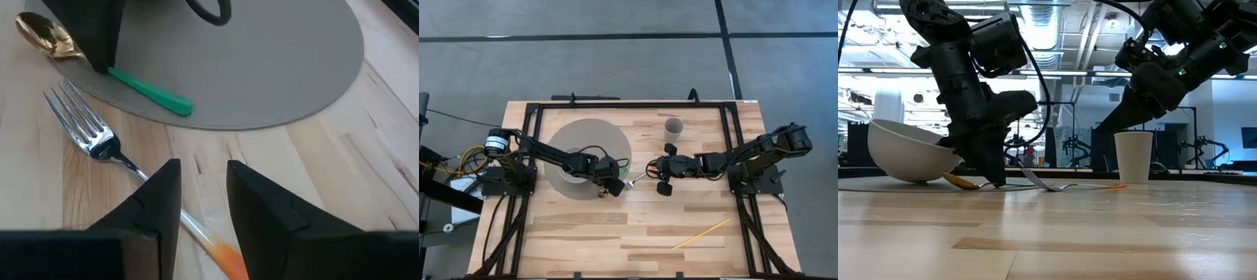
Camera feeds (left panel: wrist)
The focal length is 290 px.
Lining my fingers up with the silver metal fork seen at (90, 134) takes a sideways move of 8 cm to the left.
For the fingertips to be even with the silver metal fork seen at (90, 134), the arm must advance 10 cm.
